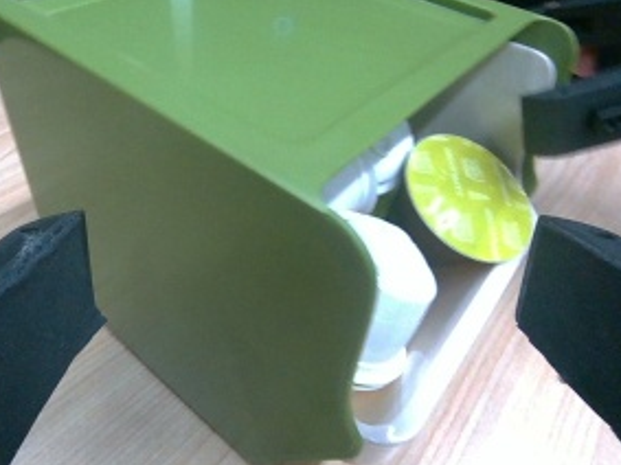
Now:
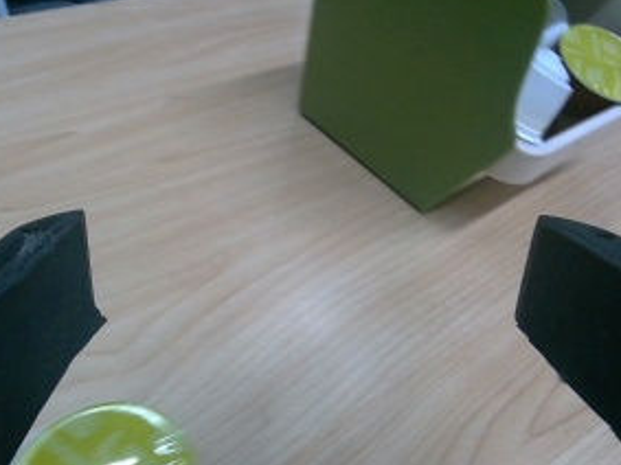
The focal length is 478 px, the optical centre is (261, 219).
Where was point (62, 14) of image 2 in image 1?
out of view
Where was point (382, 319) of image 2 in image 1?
out of view
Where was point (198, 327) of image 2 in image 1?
out of view
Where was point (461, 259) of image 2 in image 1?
out of view
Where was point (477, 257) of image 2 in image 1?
out of view
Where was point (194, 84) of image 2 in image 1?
out of view
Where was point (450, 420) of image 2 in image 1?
out of view
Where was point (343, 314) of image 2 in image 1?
out of view
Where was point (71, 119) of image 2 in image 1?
out of view
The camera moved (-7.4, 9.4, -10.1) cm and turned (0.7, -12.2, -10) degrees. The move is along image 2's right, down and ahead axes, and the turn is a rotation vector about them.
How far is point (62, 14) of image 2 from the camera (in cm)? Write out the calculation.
Same point in image 1: out of view, so can't triangulate
Estimated depth ≈ 42.9 cm
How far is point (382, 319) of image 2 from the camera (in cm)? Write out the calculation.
Same point in image 1: out of view, so can't triangulate
Estimated depth ≈ 21.9 cm
